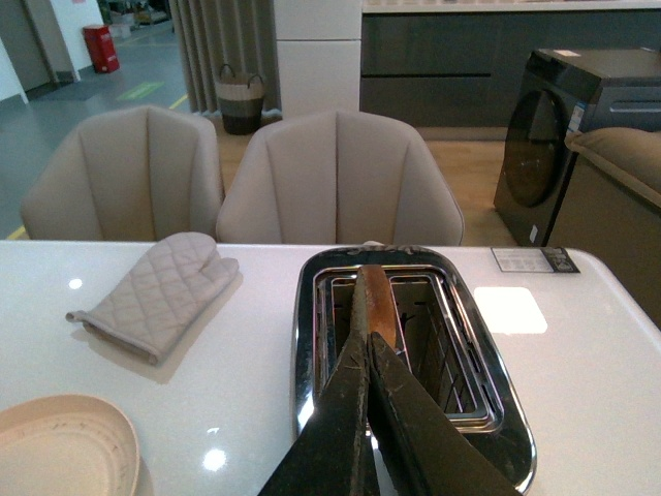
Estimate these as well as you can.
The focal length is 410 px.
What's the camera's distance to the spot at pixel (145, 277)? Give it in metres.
0.631 m

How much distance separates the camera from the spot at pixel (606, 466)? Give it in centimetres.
42.6 cm

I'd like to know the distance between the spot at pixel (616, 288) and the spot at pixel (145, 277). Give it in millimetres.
747 mm

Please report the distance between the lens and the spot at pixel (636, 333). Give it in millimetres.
583 mm

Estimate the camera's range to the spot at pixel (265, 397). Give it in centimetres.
49.5 cm

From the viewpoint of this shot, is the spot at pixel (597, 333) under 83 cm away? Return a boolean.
true

